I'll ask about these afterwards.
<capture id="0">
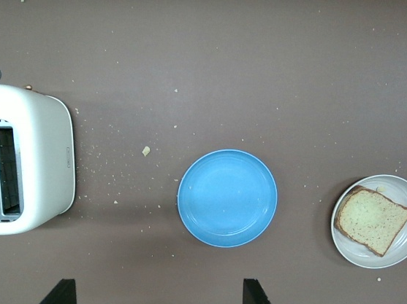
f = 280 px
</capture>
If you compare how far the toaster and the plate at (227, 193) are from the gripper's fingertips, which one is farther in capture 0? the plate
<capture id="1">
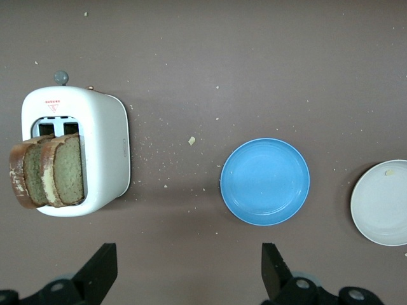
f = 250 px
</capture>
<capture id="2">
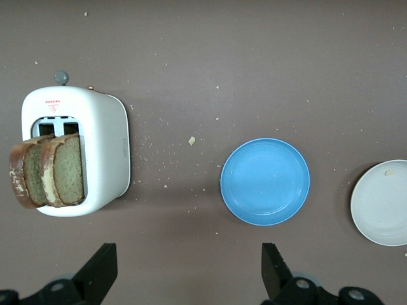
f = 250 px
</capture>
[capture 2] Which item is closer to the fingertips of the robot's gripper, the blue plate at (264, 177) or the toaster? the toaster
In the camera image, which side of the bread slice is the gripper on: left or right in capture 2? right
